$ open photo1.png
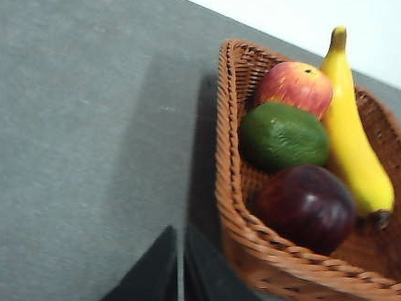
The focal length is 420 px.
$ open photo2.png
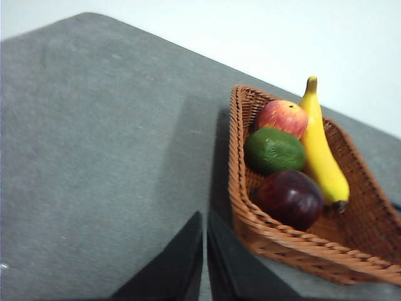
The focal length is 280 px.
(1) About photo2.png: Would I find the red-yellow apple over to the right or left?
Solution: right
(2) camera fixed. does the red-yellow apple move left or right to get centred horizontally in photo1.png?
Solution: left
